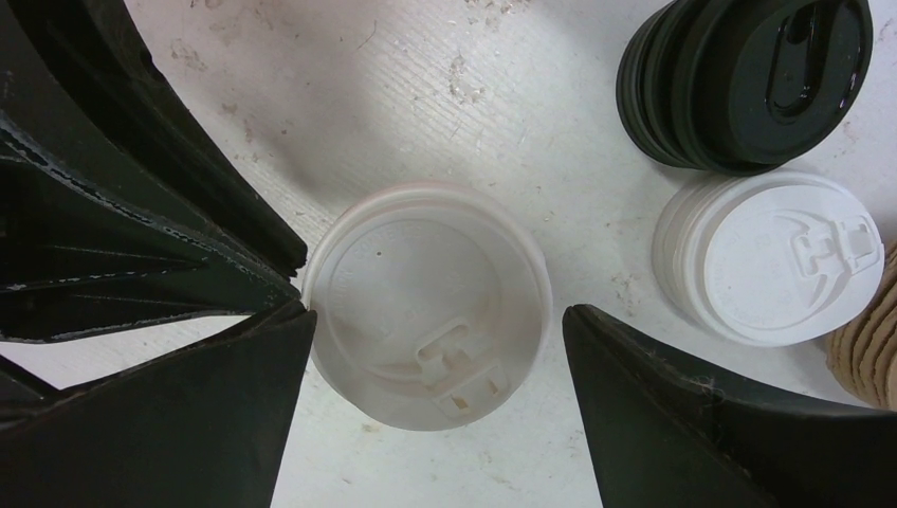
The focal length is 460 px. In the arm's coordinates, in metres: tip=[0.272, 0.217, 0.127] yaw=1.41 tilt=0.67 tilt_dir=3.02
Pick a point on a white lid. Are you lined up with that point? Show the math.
White lid: pixel (427, 288)
Where the gripper would land if it went straight down: (436, 305)
Gap right in the image ≈ -0.003 m
Gap up in the image ≈ 0.006 m
Image right, in the arm's axes = (cos(yaw), sin(yaw)) = (cos(1.41), sin(1.41)) = (0.160, 0.987)
Image up, in the arm's axes = (-sin(yaw), cos(yaw)) = (-0.987, 0.160)
Move = gap right × image right + gap up × image up = -0.003 × (0.160, 0.987) + 0.006 × (-0.987, 0.160) = (-0.006, -0.002) m
Target = tip + move = (0.272, 0.217) + (-0.006, -0.002) = (0.266, 0.215) m
Length of the move = √((-0.006)² + (-0.002)²) = 0.006 m
Lined up (within 0.02 m)? 0.006 < 0.02, so yes
